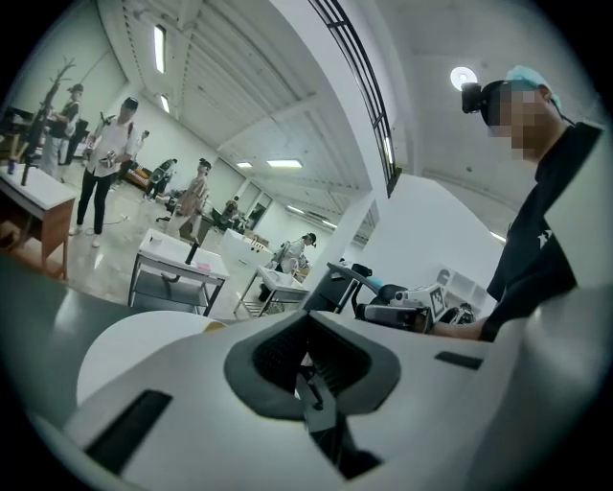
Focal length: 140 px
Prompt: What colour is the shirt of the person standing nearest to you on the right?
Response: Black

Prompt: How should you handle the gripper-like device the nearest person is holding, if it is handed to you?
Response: Hold it firmly and avoid knocking it

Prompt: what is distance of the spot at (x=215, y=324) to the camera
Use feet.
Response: 1.2

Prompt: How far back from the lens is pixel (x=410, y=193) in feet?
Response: 8.3

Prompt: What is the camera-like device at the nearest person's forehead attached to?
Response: It is on the headgear worn by the nearest person.

